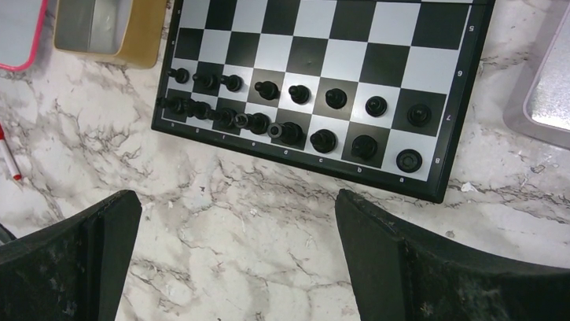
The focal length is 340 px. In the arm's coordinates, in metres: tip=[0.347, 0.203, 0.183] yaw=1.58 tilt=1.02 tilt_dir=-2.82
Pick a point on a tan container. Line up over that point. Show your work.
Tan container: pixel (110, 15)
Going straight down, the gripper lands at: (328, 186)
Offset right in the picture ~ -0.258 m
Offset up in the picture ~ 0.209 m
Picture right, in the arm's axes = (cos(yaw), sin(yaw)) = (cos(1.58), sin(1.58)) = (-0.009, 1.000)
Picture up, in the arm's axes = (-sin(yaw), cos(yaw)) = (-1.000, -0.009)
Move = offset right * picture right + offset up * picture up = -0.258 * (-0.009, 1.000) + 0.209 * (-1.000, -0.009) = (-0.207, -0.260) m
Goal = tip + move = (0.347, 0.203) + (-0.207, -0.260) = (0.140, -0.057) m
Distance to move = sqrt((-0.207)**2 + (-0.260)**2) = 0.332 m
Lined up to begin with (within 0.02 m)? 0.332 >= 0.02, so no
